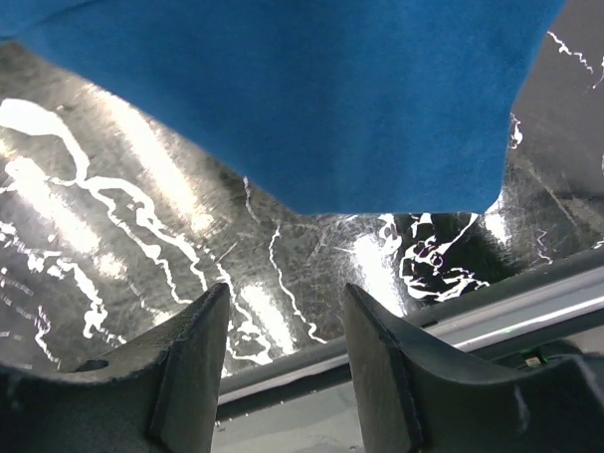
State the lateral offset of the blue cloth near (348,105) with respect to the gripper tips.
Right: 0.7 in
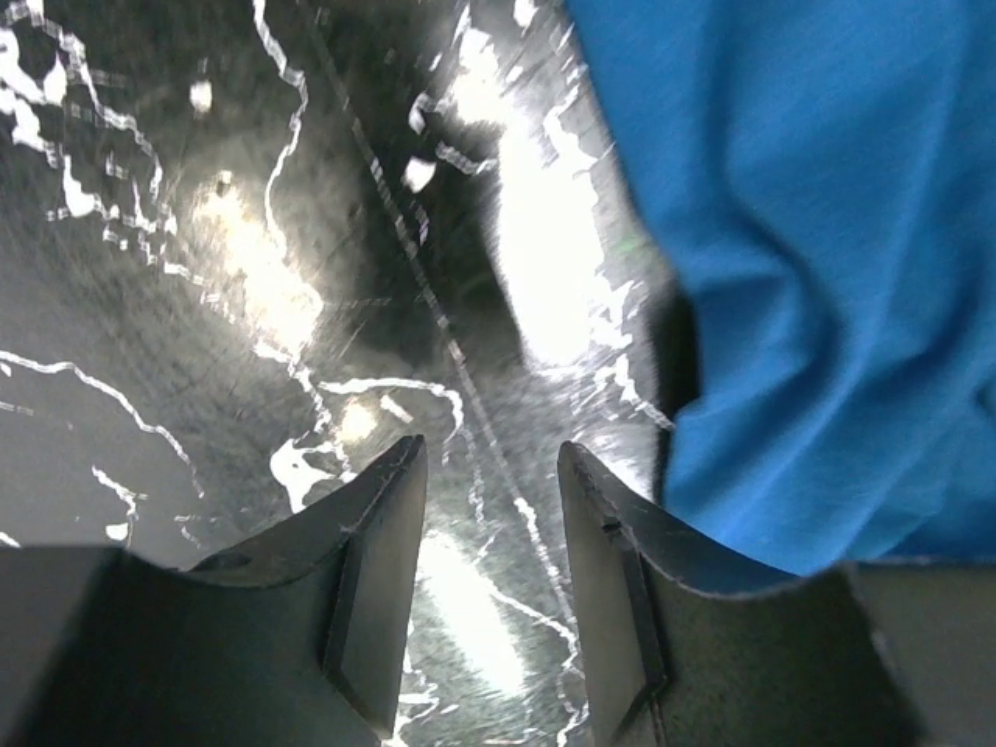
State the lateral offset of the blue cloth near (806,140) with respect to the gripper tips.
Right: 2.8 in
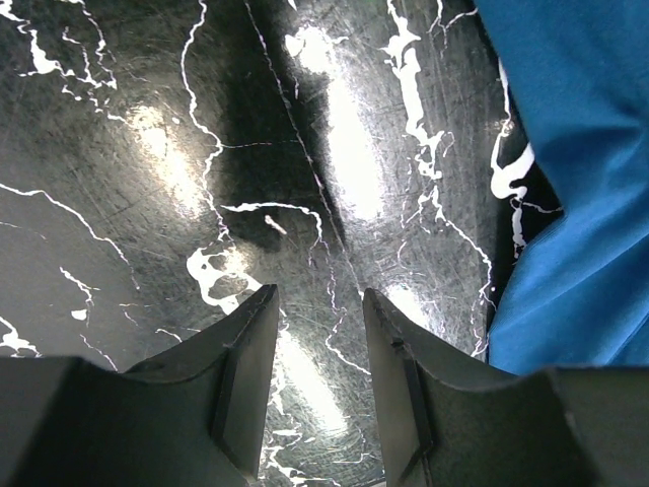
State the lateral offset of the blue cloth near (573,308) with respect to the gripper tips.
Right: 4.7 in
